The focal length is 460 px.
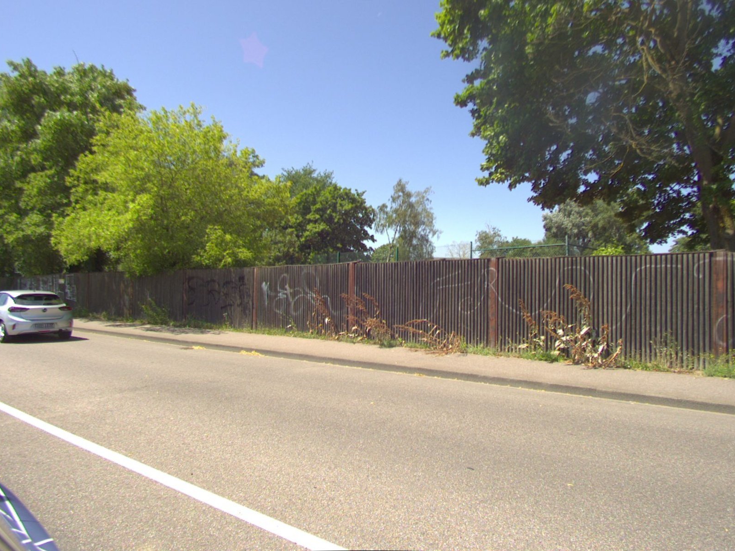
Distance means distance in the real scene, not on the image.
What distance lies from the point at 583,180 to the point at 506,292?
11.7m

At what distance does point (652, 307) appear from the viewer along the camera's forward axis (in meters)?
8.34

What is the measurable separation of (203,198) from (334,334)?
8.53 metres

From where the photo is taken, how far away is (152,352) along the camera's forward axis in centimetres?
1129

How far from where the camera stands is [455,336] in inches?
379

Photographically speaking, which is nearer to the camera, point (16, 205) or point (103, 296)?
point (103, 296)

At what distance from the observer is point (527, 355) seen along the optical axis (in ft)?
30.3

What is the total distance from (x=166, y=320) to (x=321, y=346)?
8.66 meters

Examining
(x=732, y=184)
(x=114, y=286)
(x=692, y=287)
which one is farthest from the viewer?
(x=114, y=286)

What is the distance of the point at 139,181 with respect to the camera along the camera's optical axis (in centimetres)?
1619

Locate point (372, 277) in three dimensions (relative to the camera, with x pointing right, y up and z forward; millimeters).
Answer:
(123, -58, 12048)

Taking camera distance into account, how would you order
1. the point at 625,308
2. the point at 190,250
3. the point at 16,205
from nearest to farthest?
the point at 625,308
the point at 190,250
the point at 16,205

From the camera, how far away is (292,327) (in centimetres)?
1348

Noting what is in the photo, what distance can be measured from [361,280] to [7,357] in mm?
8191

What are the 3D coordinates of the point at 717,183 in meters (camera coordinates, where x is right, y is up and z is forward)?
(11.38, 2.91, 14.82)

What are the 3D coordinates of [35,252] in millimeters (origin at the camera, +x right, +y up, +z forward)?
(-15795, 1049, 21861)

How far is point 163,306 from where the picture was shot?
1779 cm

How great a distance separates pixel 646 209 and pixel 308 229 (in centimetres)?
4858

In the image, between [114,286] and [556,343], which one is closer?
[556,343]

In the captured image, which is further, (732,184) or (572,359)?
(732,184)

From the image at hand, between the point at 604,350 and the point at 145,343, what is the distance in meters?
11.9

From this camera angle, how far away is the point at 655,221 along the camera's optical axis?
765 inches

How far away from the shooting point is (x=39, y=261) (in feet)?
81.4
